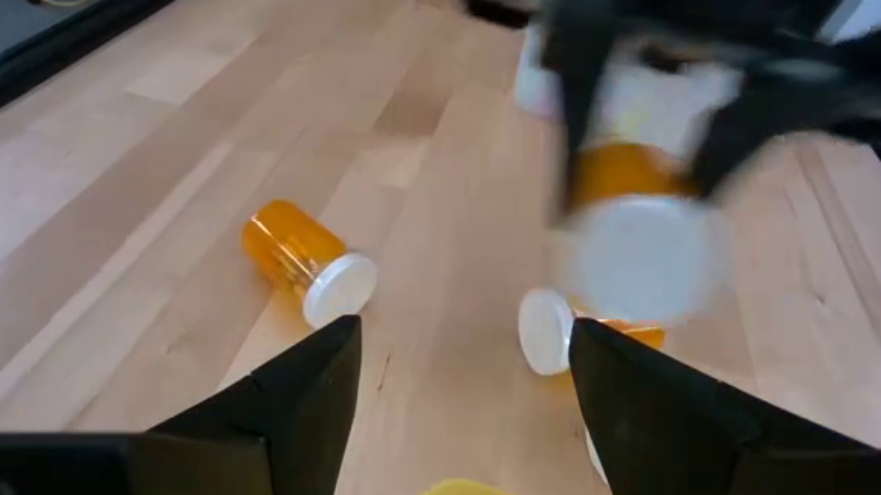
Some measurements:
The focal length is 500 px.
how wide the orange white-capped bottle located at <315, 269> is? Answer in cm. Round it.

4 centimetres

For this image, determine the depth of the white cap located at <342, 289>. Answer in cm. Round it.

26 centimetres

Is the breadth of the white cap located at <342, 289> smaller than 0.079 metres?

yes

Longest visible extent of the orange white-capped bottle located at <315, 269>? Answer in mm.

78 millimetres

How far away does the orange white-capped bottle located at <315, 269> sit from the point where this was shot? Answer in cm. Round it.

25 centimetres

